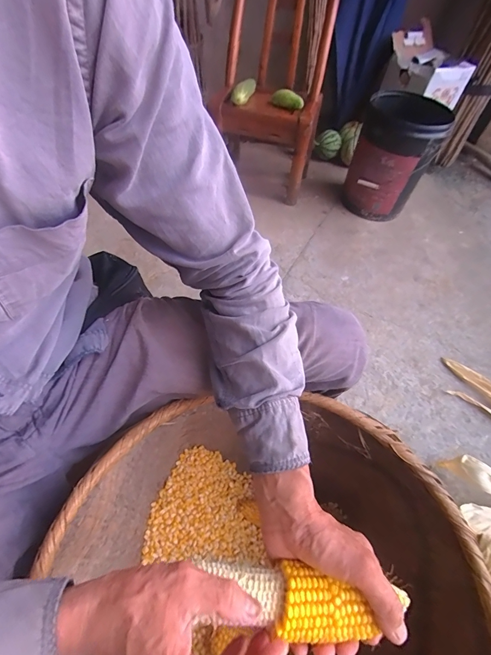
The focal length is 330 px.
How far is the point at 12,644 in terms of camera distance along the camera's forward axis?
8.53 inches

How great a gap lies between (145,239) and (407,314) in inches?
38.42

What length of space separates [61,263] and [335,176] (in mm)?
1543

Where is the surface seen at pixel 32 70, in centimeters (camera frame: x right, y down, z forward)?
(-11.2, -13.5, 17.1)

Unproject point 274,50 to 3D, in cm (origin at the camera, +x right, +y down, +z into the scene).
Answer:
(11.3, -107.2, 125.7)

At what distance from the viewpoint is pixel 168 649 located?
218 mm

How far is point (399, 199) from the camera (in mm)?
1313

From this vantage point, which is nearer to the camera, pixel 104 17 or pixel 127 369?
pixel 104 17

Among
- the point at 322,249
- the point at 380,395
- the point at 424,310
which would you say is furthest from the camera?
the point at 322,249

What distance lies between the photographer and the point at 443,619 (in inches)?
16.05

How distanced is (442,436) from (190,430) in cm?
64.9

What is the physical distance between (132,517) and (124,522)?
0.095 feet

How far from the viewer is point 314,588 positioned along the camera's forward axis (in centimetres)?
26.8

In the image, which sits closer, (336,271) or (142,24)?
(142,24)

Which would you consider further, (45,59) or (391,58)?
(391,58)

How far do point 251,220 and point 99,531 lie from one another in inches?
18.12

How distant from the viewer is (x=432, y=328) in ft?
3.529

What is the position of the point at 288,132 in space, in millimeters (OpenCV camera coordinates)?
(159, -712, 1188)

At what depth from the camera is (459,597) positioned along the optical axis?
397 mm

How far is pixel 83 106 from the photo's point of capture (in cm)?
18.9

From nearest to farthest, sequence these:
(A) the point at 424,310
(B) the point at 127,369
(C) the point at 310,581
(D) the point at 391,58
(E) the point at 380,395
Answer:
(C) the point at 310,581 < (B) the point at 127,369 < (E) the point at 380,395 < (A) the point at 424,310 < (D) the point at 391,58

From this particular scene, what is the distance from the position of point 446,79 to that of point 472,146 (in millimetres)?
604

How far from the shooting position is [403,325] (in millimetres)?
1036
